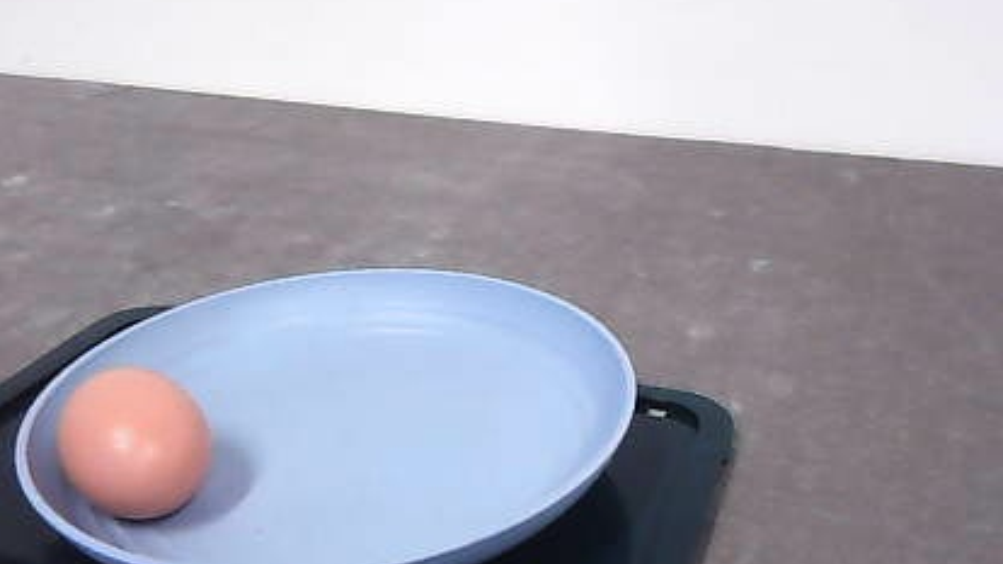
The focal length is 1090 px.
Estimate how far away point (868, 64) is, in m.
0.670
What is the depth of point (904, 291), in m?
0.521
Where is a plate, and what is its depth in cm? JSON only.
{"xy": [408, 419], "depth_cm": 39.4}
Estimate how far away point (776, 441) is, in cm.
40.5
